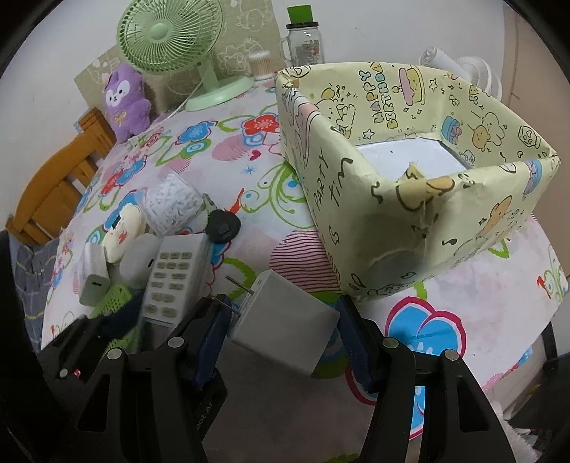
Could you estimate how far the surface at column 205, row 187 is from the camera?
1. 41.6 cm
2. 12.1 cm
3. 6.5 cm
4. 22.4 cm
4.
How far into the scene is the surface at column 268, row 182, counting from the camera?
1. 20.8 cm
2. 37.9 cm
1.
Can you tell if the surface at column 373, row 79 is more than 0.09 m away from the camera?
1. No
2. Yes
2.
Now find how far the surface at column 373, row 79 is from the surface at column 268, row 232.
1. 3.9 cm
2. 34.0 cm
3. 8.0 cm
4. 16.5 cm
4.
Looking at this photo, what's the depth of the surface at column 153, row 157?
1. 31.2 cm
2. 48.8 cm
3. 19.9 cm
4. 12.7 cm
1.
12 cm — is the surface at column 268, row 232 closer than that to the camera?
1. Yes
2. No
2.
